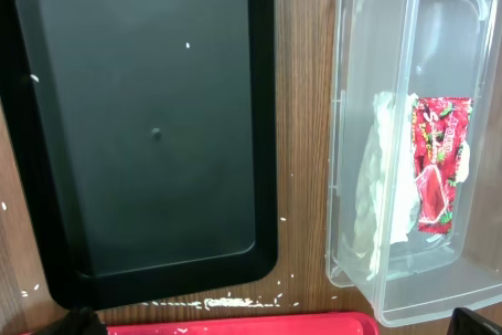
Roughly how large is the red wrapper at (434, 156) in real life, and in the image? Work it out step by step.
True span: about 13.0 cm
Opposite edges: (422, 231), (444, 97)
Span in pixels = sqrt((444 - 422)^2 + (231 - 97)^2) = 136 px
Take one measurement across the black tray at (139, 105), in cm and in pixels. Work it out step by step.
True span: about 20.5 cm
Opposite edges: (16, 154), (275, 149)
Span in pixels = sqrt((275 - 16)^2 + (154 - 149)^2) = 259 px
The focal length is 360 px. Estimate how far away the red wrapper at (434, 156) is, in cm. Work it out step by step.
Depth = focal length * true span / span in pixels = 360 * 13.0 / 136 = 34.4 cm
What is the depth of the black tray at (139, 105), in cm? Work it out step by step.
Depth = focal length * true span / span in pixels = 360 * 20.5 / 259 = 28.5 cm
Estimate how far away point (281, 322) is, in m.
0.399
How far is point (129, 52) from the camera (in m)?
0.273
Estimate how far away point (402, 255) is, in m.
0.427
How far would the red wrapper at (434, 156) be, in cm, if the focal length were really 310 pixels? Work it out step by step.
Depth = focal length * true span / span in pixels = 310 * 13.0 / 136 = 29.6 cm
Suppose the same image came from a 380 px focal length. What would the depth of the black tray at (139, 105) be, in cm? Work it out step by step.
Depth = focal length * true span / span in pixels = 380 * 20.5 / 259 = 30.1 cm
